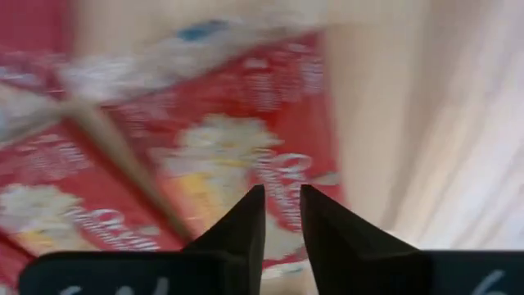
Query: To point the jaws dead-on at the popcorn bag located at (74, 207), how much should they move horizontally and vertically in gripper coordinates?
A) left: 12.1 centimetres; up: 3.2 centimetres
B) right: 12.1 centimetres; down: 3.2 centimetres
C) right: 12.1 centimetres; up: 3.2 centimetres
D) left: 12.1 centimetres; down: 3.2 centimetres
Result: D)
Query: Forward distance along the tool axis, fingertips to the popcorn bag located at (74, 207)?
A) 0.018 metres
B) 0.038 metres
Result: B)
